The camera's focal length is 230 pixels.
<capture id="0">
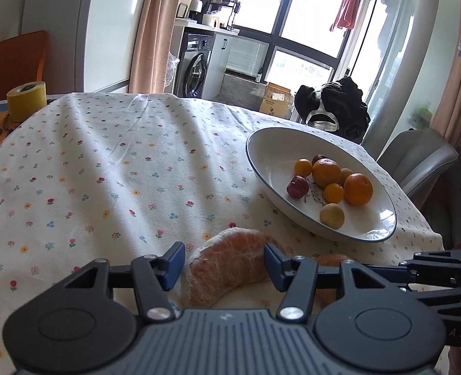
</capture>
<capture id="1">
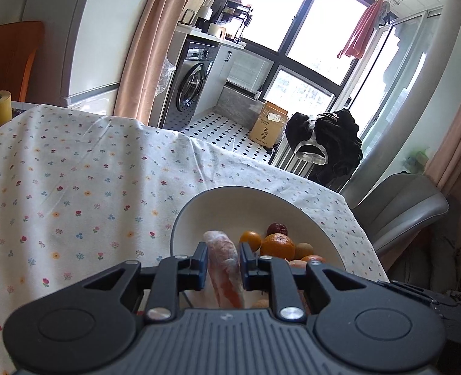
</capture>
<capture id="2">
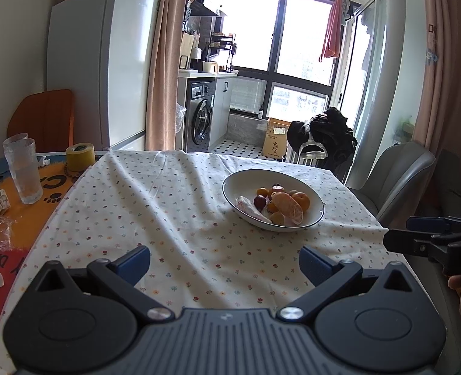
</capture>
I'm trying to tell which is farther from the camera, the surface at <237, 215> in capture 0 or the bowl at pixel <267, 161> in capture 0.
It would be the bowl at pixel <267, 161> in capture 0.
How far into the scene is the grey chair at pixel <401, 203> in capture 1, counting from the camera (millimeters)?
Somewhere near 880 millimetres.
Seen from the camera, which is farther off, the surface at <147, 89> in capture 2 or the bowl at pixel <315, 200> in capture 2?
It would be the surface at <147, 89> in capture 2.
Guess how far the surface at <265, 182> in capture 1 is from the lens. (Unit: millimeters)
Looks like 398 millimetres.
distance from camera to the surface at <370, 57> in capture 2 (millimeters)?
Approximately 1241 millimetres.
